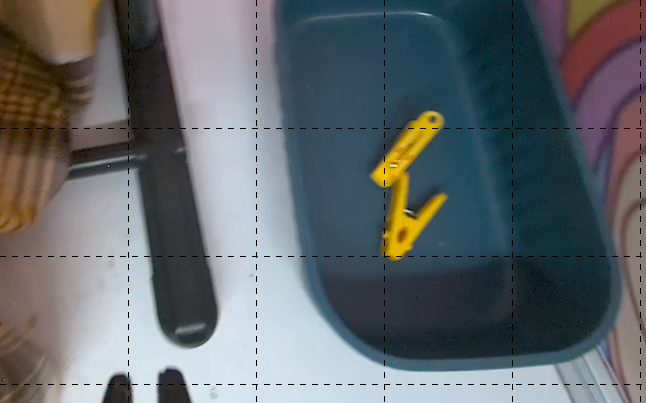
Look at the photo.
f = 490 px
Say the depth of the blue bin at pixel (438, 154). about 39.6 centimeters
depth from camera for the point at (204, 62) about 36.5 centimeters
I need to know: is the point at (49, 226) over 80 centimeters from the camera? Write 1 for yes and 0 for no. 0
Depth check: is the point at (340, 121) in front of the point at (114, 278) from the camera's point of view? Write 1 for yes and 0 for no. 0
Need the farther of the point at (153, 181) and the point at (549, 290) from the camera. the point at (549, 290)
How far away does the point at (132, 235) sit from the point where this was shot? about 32.6 centimeters
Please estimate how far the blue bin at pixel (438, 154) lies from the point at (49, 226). about 28.2 centimeters
